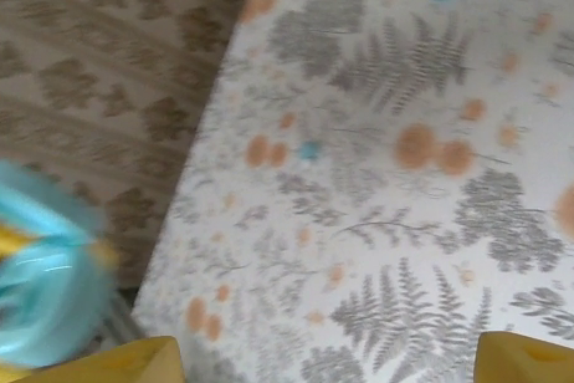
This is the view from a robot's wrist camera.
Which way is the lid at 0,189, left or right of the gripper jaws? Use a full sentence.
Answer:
From the hand's current position, the lid at 0,189 is to the left.
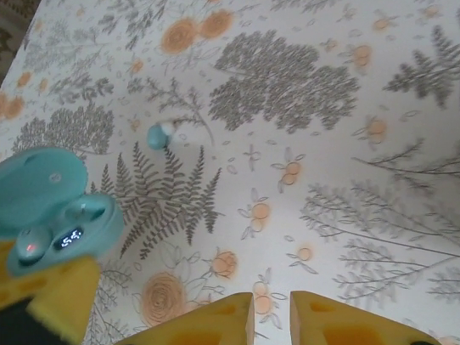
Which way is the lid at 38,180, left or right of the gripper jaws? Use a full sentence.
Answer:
From the hand's current position, the lid at 38,180 is to the left.
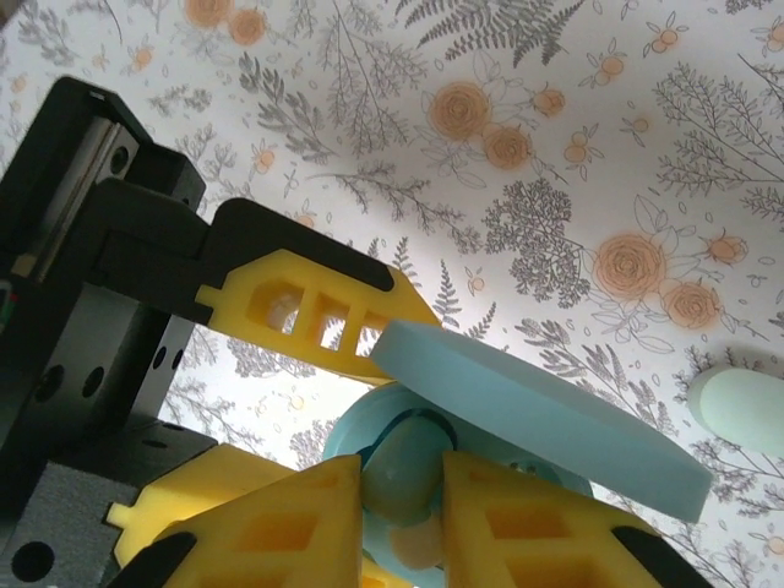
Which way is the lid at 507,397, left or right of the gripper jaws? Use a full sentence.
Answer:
From the hand's current position, the lid at 507,397 is to the right.
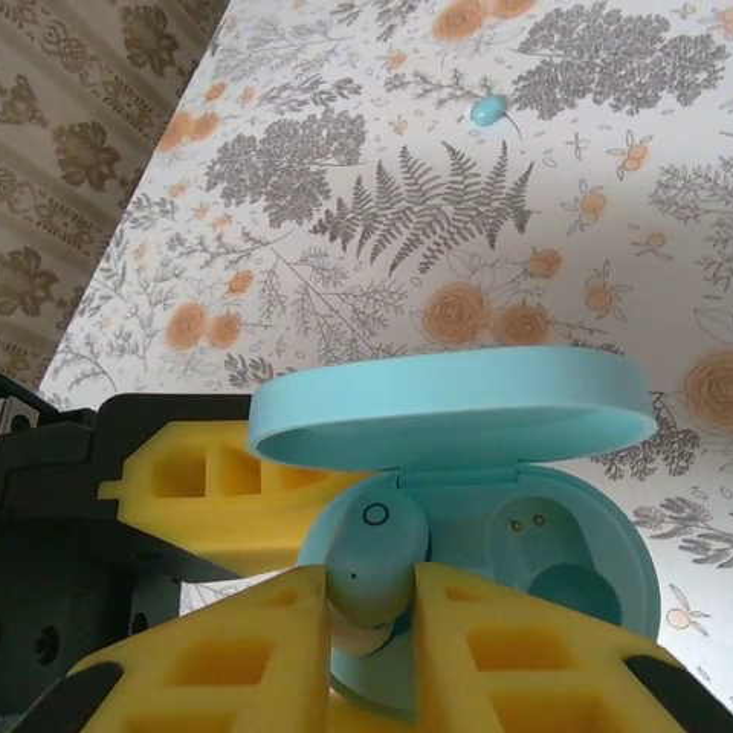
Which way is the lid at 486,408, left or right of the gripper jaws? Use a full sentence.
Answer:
From the hand's current position, the lid at 486,408 is to the right.
